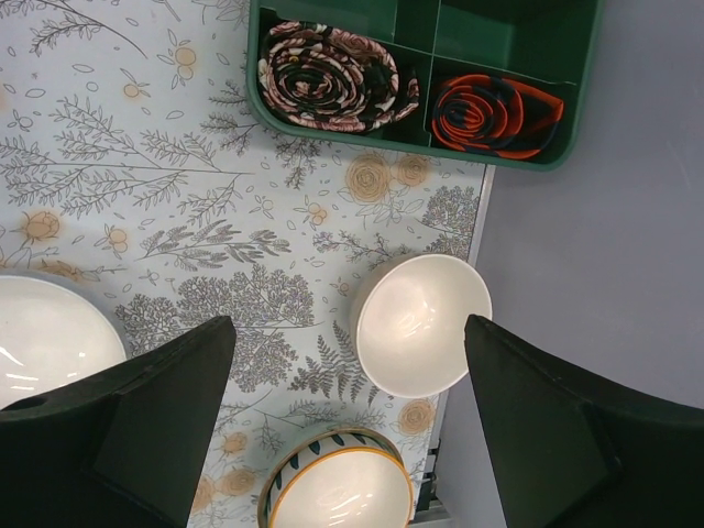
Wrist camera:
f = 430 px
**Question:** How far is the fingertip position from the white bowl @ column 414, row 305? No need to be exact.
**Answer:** approx. 25 centimetres

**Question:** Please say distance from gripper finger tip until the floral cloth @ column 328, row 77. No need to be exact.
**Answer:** approx. 20 centimetres

